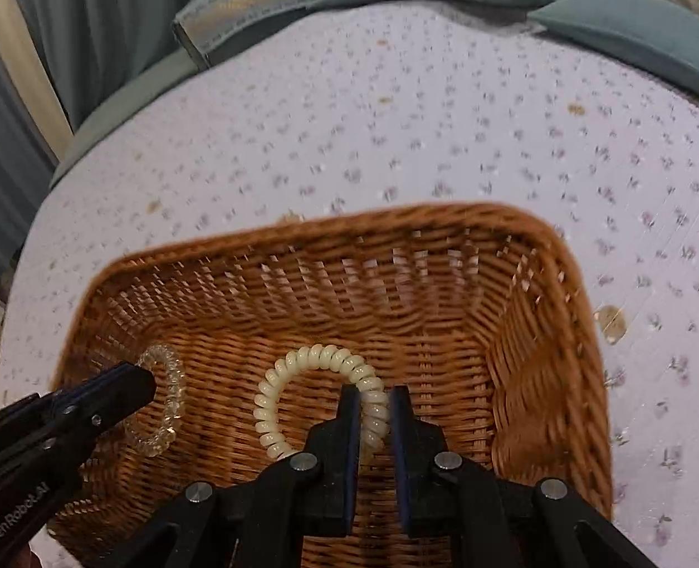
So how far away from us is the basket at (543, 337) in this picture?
approximately 11.0 cm

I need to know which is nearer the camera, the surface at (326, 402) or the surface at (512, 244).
the surface at (512, 244)

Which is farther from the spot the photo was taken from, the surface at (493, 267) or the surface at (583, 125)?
the surface at (583, 125)

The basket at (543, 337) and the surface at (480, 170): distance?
approximately 17.2 cm

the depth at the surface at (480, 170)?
approximately 24.1 cm

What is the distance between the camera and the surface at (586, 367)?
approximately 8.7 cm

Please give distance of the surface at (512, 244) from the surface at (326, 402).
approximately 11.1 cm

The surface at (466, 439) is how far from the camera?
approximately 13.3 cm

